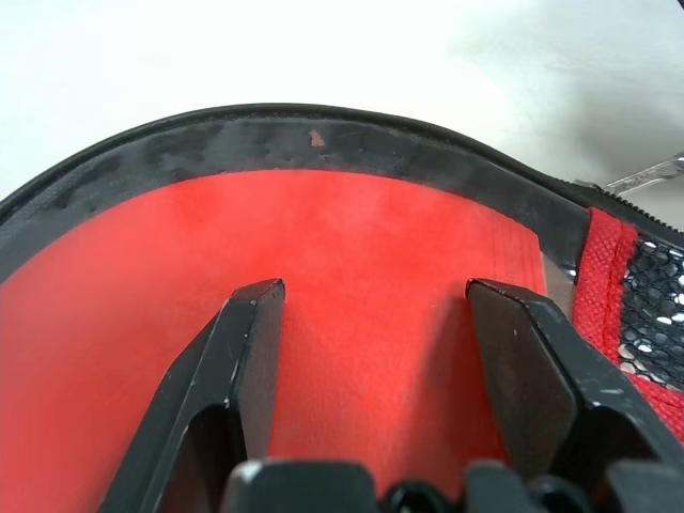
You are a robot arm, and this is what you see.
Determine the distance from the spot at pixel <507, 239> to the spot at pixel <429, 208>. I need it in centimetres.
Approximately 2.5 centimetres.
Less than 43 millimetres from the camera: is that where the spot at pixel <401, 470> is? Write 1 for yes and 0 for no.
0
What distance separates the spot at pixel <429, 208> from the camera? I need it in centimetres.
Approximately 12.9 centimetres.
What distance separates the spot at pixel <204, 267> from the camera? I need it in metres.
Approximately 0.119 metres.
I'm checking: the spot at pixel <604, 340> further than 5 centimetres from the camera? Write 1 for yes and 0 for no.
1
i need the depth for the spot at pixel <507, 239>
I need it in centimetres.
Approximately 12.3 centimetres.
